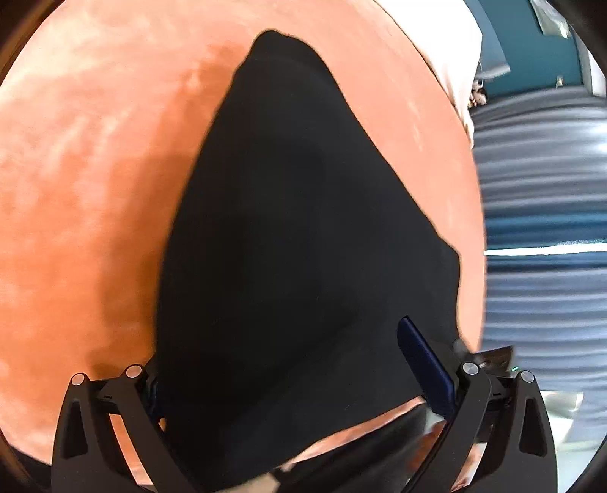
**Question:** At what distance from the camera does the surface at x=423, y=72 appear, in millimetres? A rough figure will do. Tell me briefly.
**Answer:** I'd estimate 474 mm.

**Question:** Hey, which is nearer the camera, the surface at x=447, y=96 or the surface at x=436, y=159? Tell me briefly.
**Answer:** It's the surface at x=436, y=159.

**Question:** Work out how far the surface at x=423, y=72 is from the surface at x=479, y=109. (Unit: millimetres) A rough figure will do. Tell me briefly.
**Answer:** About 1714 mm apart.

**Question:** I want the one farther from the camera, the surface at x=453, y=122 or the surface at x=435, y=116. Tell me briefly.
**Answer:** That would be the surface at x=453, y=122.

